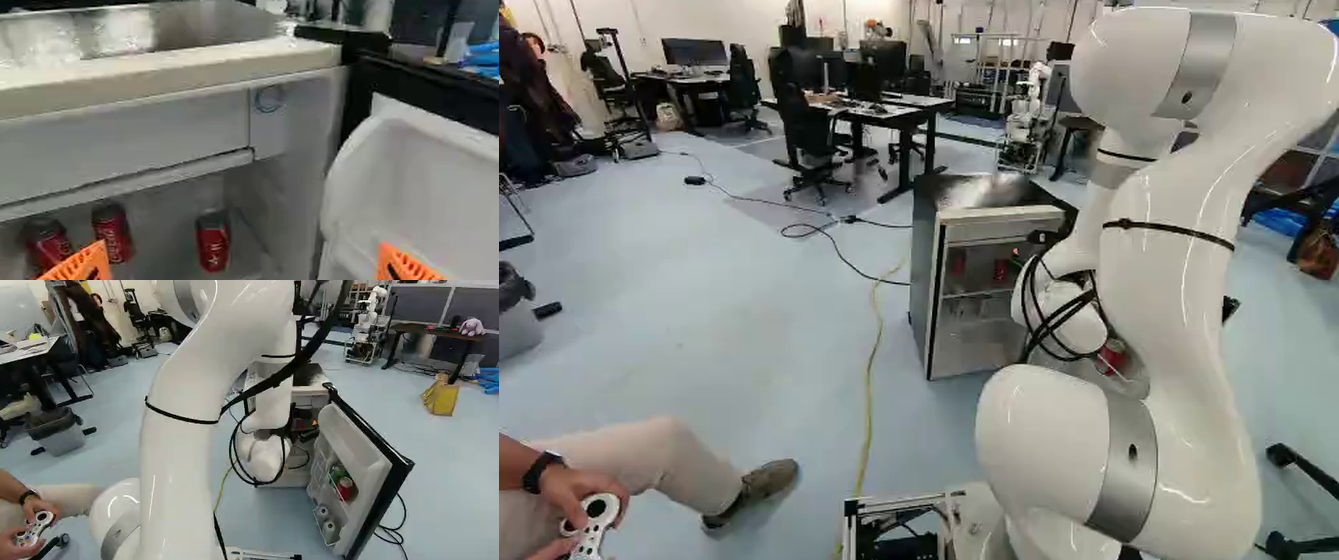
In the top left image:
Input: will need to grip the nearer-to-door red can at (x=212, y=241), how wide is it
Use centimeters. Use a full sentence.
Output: The nearer-to-door red can at (x=212, y=241) measures 5.8 cm across.
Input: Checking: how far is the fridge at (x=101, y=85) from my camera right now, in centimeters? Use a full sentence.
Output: Along the camera's viewing axis, the fridge at (x=101, y=85) is 25.4 cm out.
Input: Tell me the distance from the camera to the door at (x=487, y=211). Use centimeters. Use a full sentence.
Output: Seen from the camera, the door at (x=487, y=211) lies at a depth of 26.4 cm.
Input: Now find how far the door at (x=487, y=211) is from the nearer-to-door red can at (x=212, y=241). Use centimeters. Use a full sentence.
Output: The vector from the nearer-to-door red can at (x=212, y=241) to the door at (x=487, y=211) has a length of 39.0 cm.
